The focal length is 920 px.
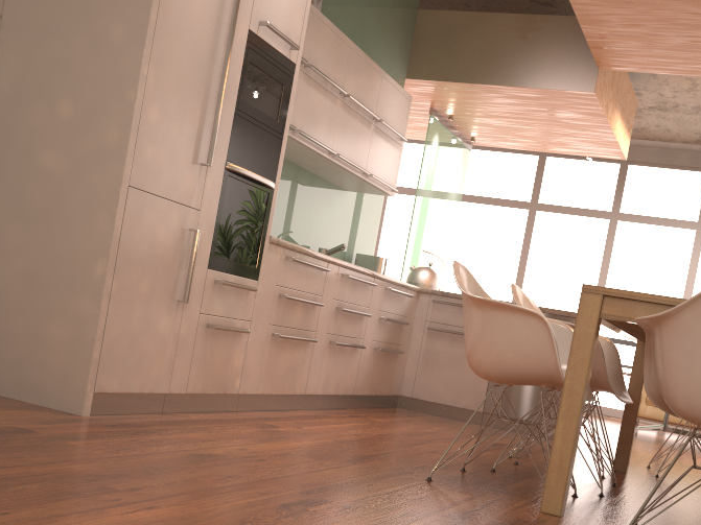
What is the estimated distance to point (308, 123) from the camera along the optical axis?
18.3ft

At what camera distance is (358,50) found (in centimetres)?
605

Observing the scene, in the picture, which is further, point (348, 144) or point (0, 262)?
point (348, 144)

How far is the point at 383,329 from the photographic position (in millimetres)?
6233

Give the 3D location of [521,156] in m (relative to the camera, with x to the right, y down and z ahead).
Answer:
(2.18, -1.34, 11.91)

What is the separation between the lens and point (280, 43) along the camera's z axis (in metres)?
4.52

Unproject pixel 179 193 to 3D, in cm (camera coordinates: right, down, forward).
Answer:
(-71, -28, 392)

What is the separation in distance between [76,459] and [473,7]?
21.1 ft

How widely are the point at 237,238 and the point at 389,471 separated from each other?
4.78 feet

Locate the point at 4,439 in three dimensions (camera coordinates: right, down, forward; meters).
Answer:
(-1.04, 0.53, 2.76)

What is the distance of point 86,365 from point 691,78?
23.3 ft

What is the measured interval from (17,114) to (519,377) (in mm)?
2246

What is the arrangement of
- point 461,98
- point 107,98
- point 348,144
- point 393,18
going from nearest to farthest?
point 107,98 → point 348,144 → point 393,18 → point 461,98

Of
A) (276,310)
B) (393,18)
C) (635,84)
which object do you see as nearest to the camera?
(276,310)

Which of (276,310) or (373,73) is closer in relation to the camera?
(276,310)

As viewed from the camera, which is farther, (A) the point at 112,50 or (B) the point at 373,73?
(B) the point at 373,73

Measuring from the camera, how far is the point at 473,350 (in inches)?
137

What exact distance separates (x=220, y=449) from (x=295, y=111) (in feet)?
8.54

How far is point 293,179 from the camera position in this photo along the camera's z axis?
628 centimetres

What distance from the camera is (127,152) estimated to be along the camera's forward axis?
360 centimetres

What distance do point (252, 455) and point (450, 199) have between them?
253 inches

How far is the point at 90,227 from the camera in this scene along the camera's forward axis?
142 inches

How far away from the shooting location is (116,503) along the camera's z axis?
7.18 ft
